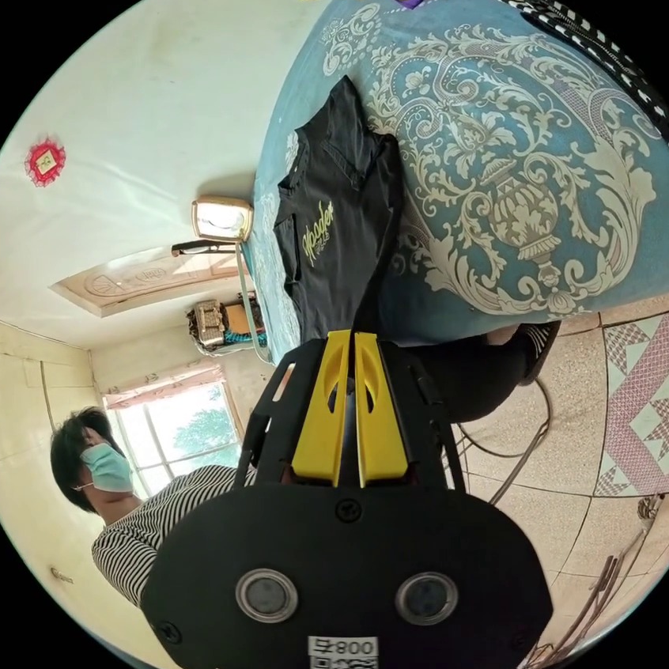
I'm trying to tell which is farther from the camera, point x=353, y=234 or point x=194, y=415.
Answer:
point x=194, y=415
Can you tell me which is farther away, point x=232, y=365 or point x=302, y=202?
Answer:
point x=232, y=365
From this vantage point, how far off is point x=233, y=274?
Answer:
2267 millimetres
